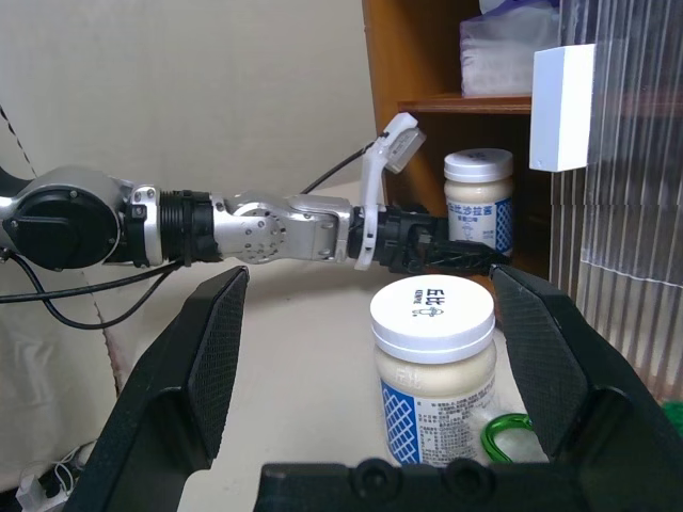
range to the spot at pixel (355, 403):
26.2 cm
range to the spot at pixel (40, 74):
78.4 cm
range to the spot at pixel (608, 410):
6.6 cm
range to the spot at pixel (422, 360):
17.3 cm
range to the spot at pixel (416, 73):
35.9 cm
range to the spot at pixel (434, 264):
34.6 cm
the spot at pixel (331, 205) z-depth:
35.4 cm
